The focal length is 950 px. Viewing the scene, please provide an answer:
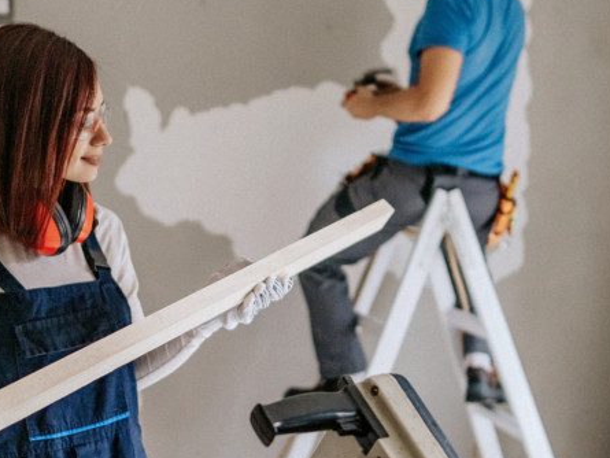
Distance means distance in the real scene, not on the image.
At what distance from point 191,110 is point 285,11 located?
15.8 inches

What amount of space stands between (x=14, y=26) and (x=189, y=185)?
1.32 m

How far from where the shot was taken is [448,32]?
96.8 inches

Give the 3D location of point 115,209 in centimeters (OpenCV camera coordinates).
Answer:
(-55, -6, 275)

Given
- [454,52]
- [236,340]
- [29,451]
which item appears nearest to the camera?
[29,451]

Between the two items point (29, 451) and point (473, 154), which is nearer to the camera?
point (29, 451)

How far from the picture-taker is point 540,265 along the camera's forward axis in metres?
3.23

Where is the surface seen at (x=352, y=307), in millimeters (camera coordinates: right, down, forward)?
(130, 223, 2712)

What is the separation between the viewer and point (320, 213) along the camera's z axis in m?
2.69

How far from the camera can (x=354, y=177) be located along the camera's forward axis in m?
2.67

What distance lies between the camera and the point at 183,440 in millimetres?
2890

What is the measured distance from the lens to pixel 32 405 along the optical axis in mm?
1092

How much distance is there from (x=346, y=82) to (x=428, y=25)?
1.58 ft

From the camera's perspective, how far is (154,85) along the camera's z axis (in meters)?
2.75

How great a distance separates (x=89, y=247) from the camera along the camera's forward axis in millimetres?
1592

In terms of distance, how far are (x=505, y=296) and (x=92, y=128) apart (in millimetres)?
1973

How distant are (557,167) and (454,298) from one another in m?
0.67

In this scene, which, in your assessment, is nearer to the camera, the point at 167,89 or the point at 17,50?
the point at 17,50

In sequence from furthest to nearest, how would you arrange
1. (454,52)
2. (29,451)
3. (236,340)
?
(236,340) → (454,52) → (29,451)

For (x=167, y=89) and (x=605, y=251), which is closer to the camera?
(x=167, y=89)

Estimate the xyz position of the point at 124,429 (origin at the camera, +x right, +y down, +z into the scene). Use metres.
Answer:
(-0.30, 0.33, 1.53)

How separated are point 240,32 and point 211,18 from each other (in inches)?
3.7

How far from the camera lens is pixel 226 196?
2845 mm
